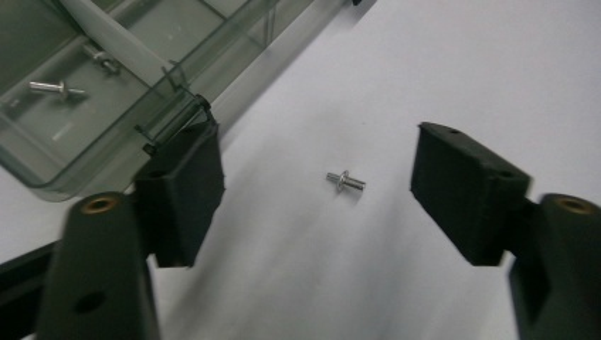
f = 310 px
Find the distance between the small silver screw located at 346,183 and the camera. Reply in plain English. Along the camera's viewing axis, the small silver screw located at 346,183 is 13.1 cm out.
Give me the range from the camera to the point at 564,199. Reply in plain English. Judging by eye, the point at 564,199 is 7.0 cm from the camera.
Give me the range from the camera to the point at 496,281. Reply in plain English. The photo places the point at 496,281 at a depth of 13.5 cm.
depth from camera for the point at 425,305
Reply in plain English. The depth of the point at 425,305 is 12.8 cm.
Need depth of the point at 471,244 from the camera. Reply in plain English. From where the picture was taken, the point at 471,244 is about 7.9 cm away.
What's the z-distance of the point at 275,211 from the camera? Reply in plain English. In this image, the depth of the point at 275,211 is roughly 12.8 cm.
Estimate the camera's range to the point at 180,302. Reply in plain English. Relative to the camera, the point at 180,302 sits at a depth of 11.5 cm.
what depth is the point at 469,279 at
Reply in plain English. Measured from the camera, the point at 469,279 is 13.4 cm away.
